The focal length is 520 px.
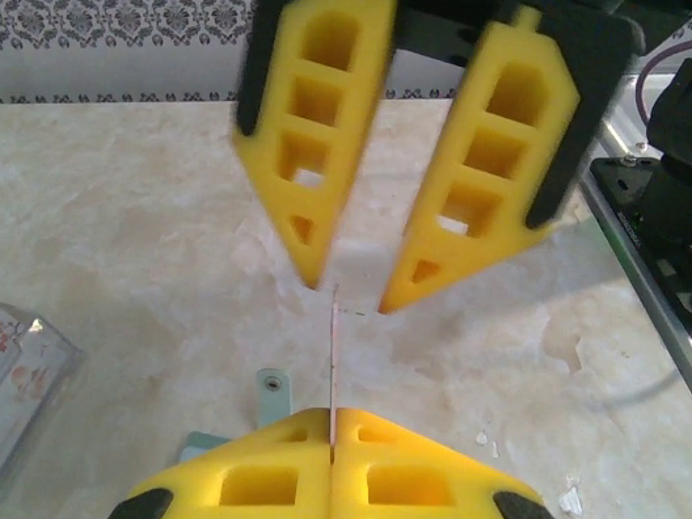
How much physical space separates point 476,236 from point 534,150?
2.0 centimetres

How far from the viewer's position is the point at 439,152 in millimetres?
101

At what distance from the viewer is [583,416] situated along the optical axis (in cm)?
33.5

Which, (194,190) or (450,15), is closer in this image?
(450,15)

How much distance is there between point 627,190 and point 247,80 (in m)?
0.47

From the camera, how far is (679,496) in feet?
0.99

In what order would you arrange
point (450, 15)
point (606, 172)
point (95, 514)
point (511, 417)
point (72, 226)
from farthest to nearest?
point (606, 172)
point (72, 226)
point (511, 417)
point (95, 514)
point (450, 15)

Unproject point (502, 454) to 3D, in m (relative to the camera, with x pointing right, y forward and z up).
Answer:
(0.095, 0.316, -0.118)

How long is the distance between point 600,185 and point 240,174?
0.35m

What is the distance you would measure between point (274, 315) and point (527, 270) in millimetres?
207

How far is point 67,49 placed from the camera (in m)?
0.64

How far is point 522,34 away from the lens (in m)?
0.09

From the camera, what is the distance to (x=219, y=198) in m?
0.48

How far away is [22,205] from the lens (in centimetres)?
47.4

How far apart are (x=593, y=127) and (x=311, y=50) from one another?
0.06 m

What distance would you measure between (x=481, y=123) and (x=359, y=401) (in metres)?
0.27

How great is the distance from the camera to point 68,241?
1.443 ft

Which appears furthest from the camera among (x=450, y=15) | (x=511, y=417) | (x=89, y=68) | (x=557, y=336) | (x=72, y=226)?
(x=89, y=68)

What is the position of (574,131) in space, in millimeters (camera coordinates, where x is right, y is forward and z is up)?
(42, 96, 24)

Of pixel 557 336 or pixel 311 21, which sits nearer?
pixel 311 21

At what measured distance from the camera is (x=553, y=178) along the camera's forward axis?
3.91 inches

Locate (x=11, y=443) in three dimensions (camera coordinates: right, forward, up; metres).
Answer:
(-0.202, 0.302, -0.111)

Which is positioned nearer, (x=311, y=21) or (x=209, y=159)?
(x=311, y=21)
